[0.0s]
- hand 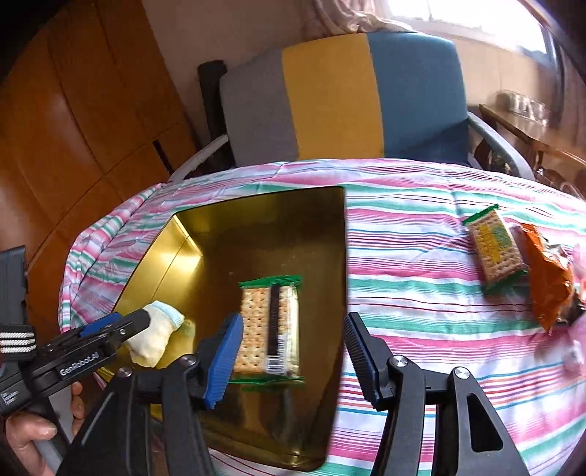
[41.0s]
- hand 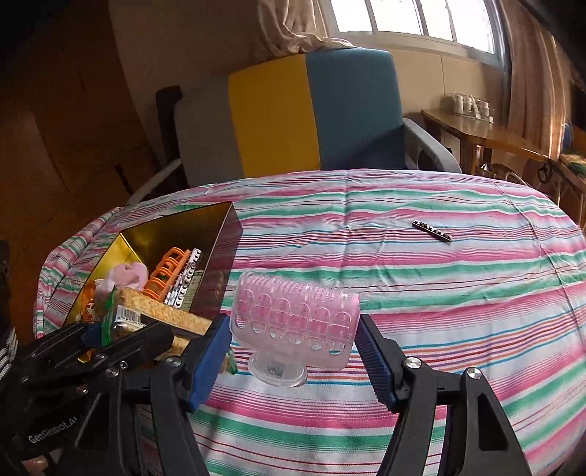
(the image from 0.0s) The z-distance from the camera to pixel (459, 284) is 7.2 inches.
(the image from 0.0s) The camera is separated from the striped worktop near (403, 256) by 8.9 inches.
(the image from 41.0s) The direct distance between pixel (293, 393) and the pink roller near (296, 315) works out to 4.1 inches.
